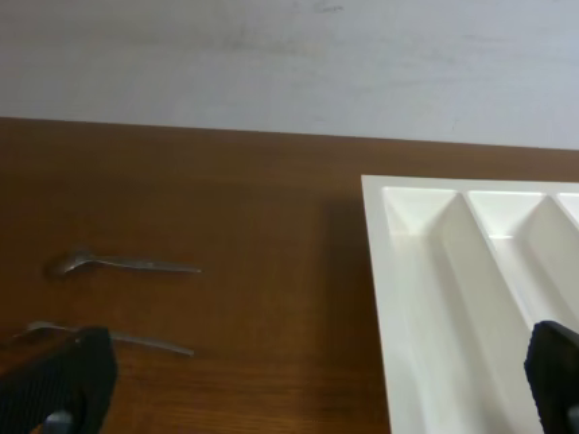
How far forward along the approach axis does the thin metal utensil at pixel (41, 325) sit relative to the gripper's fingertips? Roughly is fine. 17 cm or so.
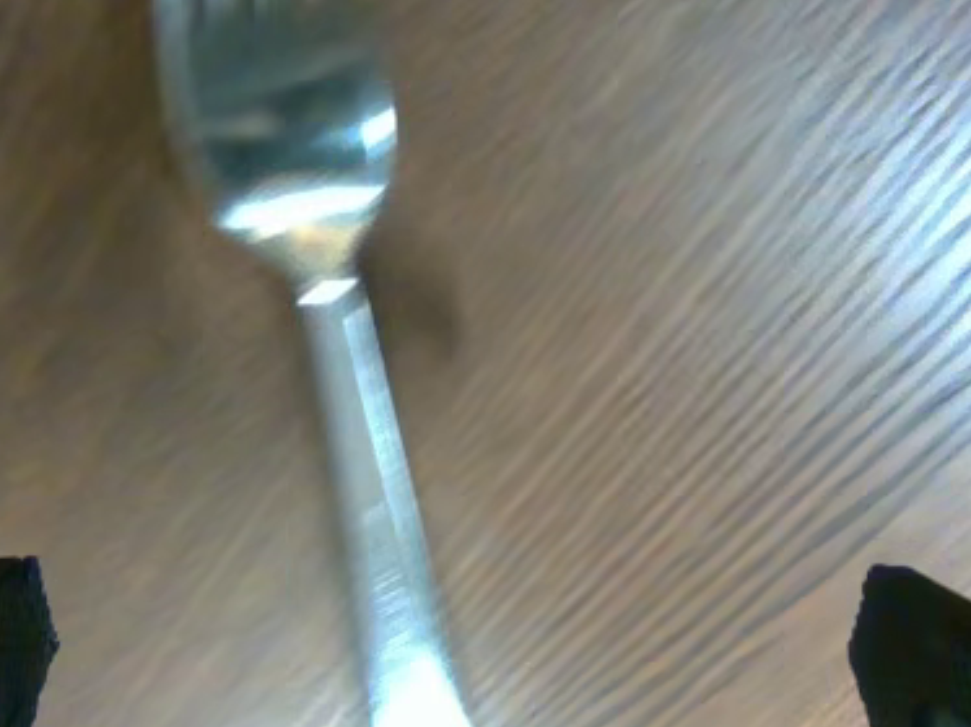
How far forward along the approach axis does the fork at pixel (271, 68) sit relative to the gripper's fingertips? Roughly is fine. 5 cm or so.
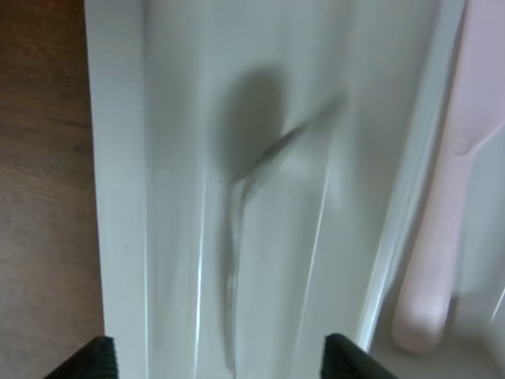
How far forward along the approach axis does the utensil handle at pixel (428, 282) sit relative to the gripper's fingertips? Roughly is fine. 7 cm or so.
